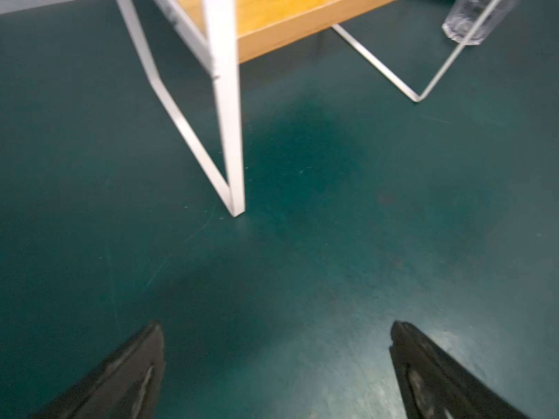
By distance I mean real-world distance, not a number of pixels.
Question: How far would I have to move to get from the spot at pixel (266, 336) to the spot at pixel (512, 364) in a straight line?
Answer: 0.215 m

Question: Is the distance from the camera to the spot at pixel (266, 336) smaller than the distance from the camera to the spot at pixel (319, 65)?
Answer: yes

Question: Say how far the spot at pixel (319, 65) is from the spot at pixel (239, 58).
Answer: 0.267 m

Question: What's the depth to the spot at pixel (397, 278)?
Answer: 0.224 m

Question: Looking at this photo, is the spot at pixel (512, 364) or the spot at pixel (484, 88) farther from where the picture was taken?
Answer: the spot at pixel (484, 88)

